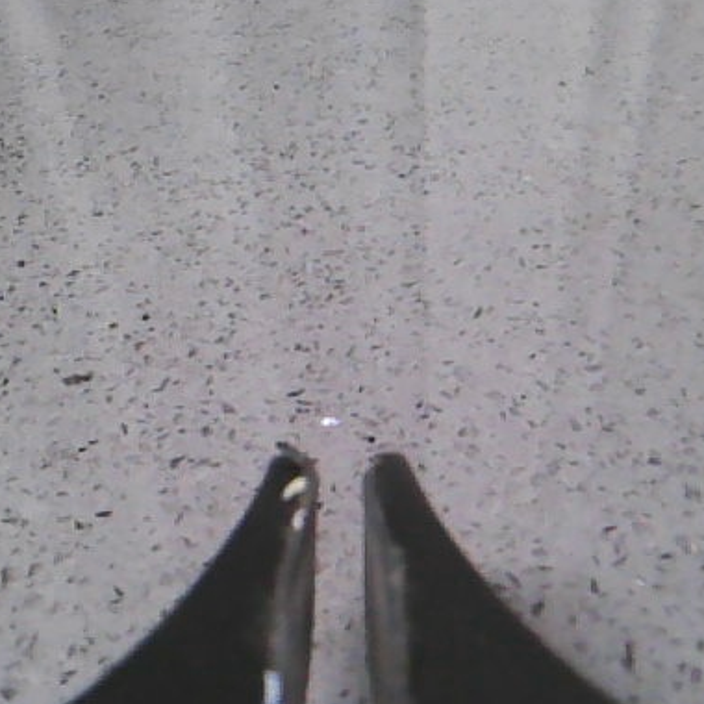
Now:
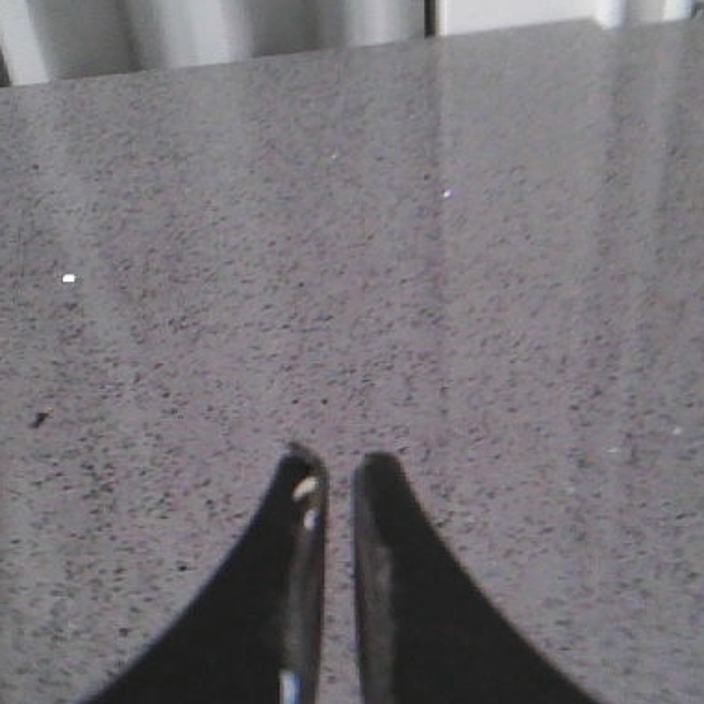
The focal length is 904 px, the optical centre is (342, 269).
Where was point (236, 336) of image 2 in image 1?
[179, 40]
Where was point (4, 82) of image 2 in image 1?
out of view
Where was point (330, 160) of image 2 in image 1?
out of view
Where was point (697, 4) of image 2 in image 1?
out of view
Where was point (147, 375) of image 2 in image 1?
[74, 70]
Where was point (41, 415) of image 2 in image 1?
out of view
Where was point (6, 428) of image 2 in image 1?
out of view
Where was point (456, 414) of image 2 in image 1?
[428, 91]
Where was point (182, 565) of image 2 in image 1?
[98, 212]
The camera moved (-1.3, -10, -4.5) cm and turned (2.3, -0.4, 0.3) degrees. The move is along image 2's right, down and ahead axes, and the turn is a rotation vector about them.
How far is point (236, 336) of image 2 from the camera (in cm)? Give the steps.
Same point in image 1: (179, 40)
Lens distortion: small
Corrected for the turn = (179, 40) rotated by (-2.3, 0.4, -0.3) degrees = (186, 79)
Parallax in y = 79 - 336 = -257 px
Pixels from centre = 79 - 269 = -190 px
Depth = (focal length * move down - pixels from centre * move ahead) / parallax = (904 * (-10) - (-190) * (-4.5)) / (-257) = (-9040 - 855) / (-257) = -9895 / (-257) = 38.5 cm
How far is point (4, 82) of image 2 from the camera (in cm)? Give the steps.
Same point in image 1: out of view, so can't triangulate
Depth ~ 66.6 cm
